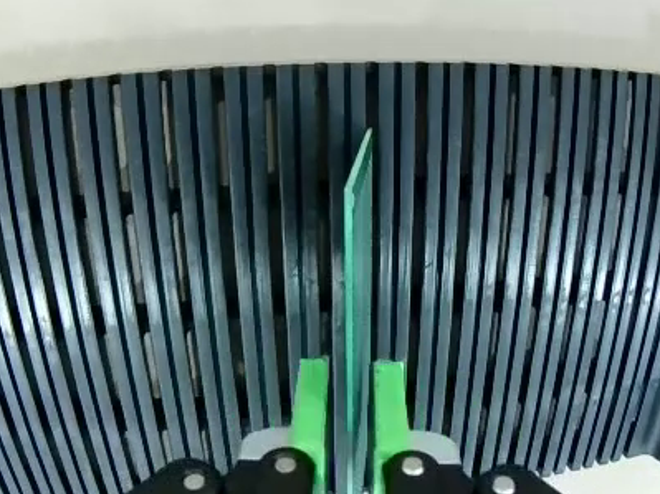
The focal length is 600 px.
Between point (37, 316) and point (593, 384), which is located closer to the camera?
point (37, 316)

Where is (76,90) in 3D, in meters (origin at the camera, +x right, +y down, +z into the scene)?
(-0.078, -0.048, 0.167)

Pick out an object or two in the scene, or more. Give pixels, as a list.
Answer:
- BCB (356, 237)

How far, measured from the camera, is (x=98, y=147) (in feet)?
0.581

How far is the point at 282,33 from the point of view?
19.1 cm

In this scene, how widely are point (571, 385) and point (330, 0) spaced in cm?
17.8

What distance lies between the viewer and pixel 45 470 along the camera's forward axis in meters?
0.215

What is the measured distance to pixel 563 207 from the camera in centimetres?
19.9

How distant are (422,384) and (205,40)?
0.482 feet

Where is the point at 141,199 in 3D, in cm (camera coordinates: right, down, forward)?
(-6.0, -1.5, 18.1)

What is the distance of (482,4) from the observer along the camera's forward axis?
0.639 ft

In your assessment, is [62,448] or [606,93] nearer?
[606,93]

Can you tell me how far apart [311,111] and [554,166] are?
0.087 meters

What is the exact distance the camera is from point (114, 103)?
0.575ft

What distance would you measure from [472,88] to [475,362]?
0.103 m

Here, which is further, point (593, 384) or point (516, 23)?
point (593, 384)

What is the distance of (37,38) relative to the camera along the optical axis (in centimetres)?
18.0

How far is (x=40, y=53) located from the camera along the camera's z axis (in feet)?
0.598
